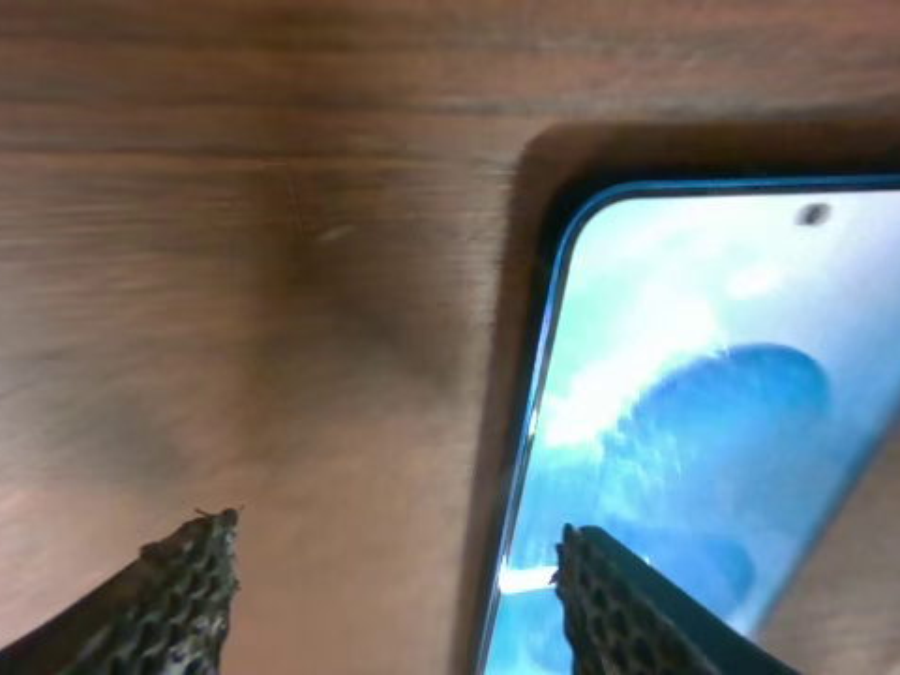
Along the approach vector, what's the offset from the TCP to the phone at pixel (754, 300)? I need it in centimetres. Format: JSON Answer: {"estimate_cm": 1.5}
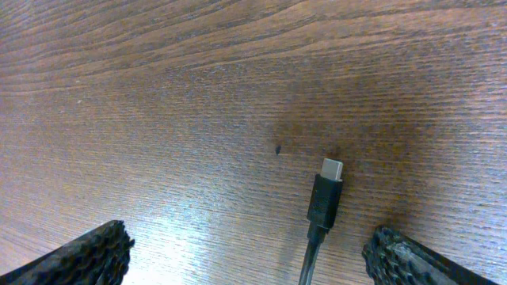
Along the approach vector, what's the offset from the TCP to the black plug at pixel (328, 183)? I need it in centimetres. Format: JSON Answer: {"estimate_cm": 0.9}
